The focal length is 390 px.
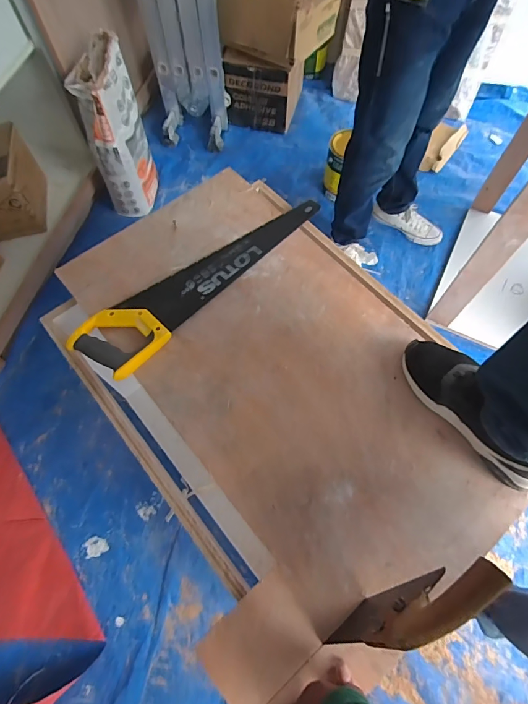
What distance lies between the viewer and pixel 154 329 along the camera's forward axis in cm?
71.0

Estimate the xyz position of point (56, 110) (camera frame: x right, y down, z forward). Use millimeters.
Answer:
(-801, -932, 1486)

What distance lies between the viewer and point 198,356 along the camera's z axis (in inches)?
27.61

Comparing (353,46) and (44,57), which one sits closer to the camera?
(44,57)

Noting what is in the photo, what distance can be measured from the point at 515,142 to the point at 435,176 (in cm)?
35.1

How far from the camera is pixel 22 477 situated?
115.0 cm

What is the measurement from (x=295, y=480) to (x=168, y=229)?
22.57 inches

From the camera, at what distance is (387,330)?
2.385 feet

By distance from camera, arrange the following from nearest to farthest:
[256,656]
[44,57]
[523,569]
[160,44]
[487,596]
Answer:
[487,596]
[256,656]
[523,569]
[44,57]
[160,44]

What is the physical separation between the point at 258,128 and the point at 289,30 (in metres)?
0.42

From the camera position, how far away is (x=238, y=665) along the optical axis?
0.52 m

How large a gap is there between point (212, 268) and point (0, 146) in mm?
1078

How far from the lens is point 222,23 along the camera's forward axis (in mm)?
1454

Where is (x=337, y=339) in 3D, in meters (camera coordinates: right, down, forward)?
(0.137, -0.024, 0.720)

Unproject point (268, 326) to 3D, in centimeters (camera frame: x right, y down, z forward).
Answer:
(0.8, -4.8, 73.4)

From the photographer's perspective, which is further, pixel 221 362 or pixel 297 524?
pixel 221 362

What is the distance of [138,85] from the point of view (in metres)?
1.74

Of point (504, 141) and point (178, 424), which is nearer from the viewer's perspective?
point (178, 424)

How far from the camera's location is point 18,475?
3.780 ft

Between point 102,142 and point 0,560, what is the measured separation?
4.193 feet

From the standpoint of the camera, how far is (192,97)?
161.4 cm

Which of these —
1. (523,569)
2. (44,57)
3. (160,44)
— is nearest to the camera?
(523,569)

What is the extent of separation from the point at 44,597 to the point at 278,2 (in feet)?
6.39
